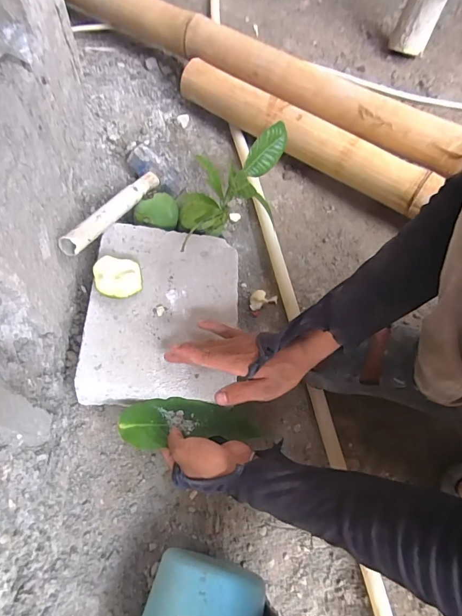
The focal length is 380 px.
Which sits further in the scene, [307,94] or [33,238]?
[307,94]

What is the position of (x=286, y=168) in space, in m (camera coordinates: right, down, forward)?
(0.094, -0.252, 0.733)

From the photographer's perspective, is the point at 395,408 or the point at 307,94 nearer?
the point at 395,408

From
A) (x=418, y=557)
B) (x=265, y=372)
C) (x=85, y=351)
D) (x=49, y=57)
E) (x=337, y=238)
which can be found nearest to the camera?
(x=418, y=557)

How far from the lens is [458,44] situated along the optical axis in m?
0.961

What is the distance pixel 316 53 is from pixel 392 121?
36.9 cm

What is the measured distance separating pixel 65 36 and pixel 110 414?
0.565m

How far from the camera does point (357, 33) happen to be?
3.106 feet

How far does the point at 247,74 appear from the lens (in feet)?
2.371

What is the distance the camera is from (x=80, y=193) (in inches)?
23.77

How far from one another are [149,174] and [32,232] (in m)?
0.283

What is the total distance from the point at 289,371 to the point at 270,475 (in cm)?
11.1

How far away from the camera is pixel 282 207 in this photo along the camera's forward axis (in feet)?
2.304

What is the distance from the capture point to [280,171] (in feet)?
2.402

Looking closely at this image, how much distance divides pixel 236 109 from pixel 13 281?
21.14 inches

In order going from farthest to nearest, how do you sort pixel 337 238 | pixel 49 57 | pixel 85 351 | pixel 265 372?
pixel 337 238 → pixel 49 57 → pixel 85 351 → pixel 265 372

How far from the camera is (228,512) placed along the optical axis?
48.1 centimetres

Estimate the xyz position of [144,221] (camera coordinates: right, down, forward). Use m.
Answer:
(-0.140, -0.129, 0.588)

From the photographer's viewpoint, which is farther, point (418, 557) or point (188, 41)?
point (188, 41)

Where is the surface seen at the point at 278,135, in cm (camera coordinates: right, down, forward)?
(6.6, -25.7, 60.6)

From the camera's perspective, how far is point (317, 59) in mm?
904

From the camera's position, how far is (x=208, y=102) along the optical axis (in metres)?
0.755

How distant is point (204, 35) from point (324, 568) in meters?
0.896
